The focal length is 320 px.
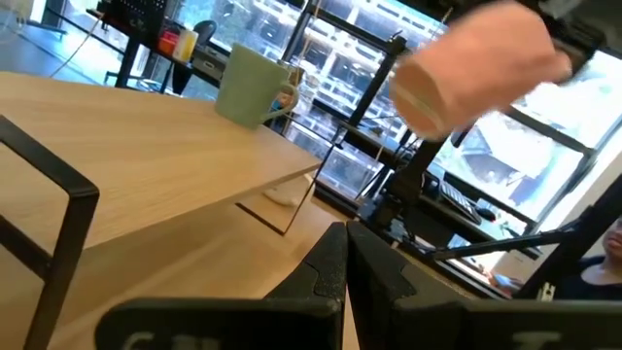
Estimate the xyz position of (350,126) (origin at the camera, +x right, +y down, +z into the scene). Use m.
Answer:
(0.153, -0.216, 1.327)

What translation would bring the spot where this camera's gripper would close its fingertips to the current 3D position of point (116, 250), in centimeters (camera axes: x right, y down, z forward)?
(-11.0, 1.7, 4.8)

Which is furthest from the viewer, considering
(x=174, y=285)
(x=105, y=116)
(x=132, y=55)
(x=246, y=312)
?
(x=132, y=55)

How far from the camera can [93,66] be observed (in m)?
3.428

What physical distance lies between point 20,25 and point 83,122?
15.482 ft

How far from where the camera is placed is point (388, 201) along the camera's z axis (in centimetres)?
76.1

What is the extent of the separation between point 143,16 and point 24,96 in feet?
7.808

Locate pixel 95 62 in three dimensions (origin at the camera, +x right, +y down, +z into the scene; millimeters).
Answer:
(-2443, -1294, 3485)

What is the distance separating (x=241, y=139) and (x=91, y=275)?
20.9cm

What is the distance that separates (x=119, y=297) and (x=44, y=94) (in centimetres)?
18.4

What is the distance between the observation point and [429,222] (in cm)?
120.0

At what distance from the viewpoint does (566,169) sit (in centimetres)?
300.2

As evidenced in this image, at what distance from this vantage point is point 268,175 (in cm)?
33.3

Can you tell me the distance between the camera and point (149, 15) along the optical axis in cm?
211.9

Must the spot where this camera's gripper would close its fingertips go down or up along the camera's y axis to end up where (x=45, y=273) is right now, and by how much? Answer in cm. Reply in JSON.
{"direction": "down", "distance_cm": 2.0}

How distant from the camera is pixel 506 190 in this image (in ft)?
10.371

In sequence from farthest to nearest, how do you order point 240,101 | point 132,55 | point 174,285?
point 132,55, point 240,101, point 174,285

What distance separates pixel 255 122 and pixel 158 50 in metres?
2.169

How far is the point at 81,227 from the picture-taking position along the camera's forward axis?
125 millimetres

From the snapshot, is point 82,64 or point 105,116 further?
point 82,64

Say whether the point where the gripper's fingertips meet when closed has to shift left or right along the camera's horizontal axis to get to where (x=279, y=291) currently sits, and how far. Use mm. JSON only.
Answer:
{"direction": "left", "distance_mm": 17}

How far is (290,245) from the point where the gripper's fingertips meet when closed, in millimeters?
429

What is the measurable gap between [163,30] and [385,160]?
1.871m

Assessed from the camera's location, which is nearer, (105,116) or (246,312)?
(246,312)

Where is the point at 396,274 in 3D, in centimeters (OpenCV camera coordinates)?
(1.8, 2.1, 6.8)

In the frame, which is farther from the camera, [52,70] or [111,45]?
[111,45]

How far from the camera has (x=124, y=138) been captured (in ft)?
0.800
